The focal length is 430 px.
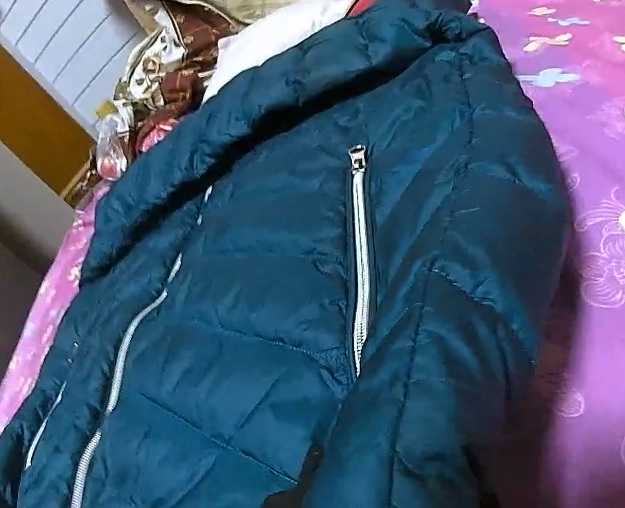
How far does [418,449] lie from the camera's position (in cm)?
8.0

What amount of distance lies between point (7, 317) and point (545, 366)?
5.727 ft

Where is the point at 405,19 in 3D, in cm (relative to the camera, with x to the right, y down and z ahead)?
(6.7, -19.8, 31.0)

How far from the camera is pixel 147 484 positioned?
0.16m

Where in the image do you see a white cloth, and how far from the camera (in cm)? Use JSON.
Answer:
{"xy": [292, 23], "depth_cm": 74.4}

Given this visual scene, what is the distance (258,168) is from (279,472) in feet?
0.81

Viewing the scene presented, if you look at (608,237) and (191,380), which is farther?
(191,380)

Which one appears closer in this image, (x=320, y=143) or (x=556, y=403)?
(x=556, y=403)

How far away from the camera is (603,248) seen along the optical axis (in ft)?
0.46

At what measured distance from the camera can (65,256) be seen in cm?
97.3

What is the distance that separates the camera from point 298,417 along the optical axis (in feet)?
0.48

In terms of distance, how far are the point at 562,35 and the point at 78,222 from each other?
1152 mm

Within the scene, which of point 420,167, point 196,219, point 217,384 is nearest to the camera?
point 217,384

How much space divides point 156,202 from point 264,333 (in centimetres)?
29.9

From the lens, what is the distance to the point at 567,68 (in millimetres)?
248

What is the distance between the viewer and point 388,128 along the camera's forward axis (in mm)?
256

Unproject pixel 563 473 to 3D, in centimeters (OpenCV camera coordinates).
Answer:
(7.3, 6.1, 9.6)

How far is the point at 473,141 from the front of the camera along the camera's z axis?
0.17 m
